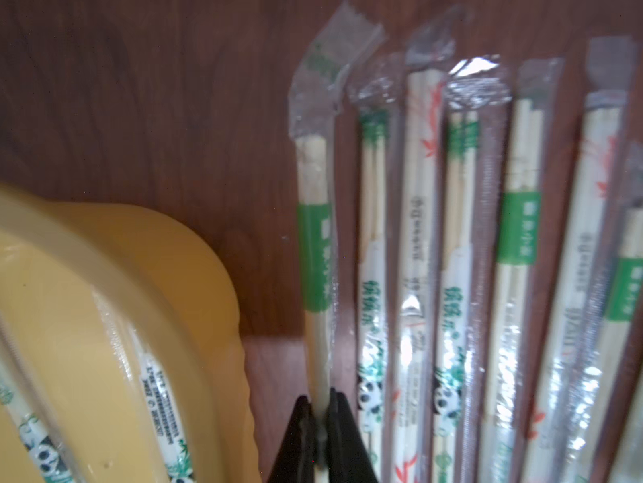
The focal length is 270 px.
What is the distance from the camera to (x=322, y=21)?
3.67 inches

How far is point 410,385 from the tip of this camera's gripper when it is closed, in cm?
5.2

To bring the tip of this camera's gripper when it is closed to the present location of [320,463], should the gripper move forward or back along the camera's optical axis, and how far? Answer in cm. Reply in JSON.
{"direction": "back", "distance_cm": 2.2}

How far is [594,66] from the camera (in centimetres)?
9.7

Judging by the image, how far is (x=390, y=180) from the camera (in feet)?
0.342

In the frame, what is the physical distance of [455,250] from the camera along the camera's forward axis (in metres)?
0.112

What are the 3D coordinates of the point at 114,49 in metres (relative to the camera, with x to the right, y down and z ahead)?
(-0.071, -0.062, 0.094)

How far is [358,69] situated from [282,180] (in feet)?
0.150

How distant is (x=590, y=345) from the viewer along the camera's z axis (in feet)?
0.400

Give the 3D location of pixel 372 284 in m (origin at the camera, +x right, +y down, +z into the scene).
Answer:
(0.022, 0.017, 0.113)

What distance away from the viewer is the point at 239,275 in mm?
111

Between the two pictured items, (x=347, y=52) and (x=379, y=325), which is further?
(x=379, y=325)

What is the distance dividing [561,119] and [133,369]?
0.621 feet

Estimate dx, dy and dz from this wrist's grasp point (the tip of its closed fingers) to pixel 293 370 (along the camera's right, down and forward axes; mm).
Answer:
(-13, 3, 27)

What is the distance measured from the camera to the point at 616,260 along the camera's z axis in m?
0.114

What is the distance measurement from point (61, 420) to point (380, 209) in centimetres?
16.0

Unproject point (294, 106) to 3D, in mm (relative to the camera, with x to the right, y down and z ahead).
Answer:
(-10, -46, 99)

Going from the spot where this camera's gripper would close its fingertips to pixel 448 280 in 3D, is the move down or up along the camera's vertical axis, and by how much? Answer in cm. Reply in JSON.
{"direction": "up", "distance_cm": 3.6}

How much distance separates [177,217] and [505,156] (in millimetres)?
129

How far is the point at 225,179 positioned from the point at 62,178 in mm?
61

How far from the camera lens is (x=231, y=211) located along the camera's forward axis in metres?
0.106

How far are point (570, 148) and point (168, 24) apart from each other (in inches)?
5.97

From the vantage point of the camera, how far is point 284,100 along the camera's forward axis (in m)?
0.098

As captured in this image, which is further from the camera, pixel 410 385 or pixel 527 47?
pixel 410 385
